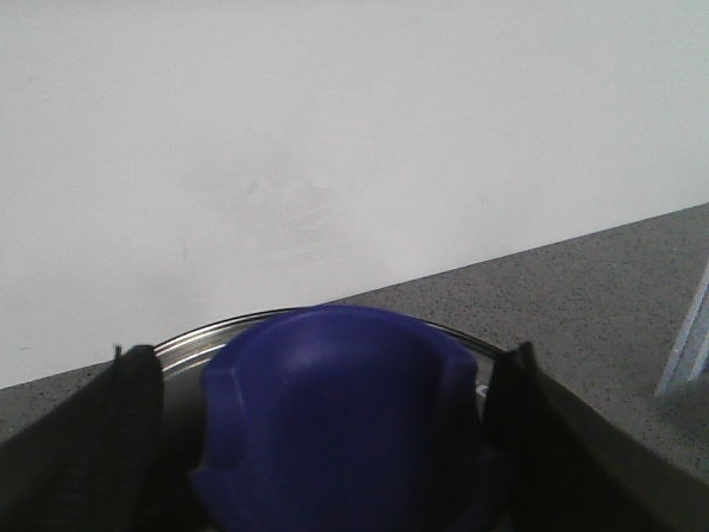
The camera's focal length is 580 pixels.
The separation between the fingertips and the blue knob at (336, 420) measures 0.3 in.
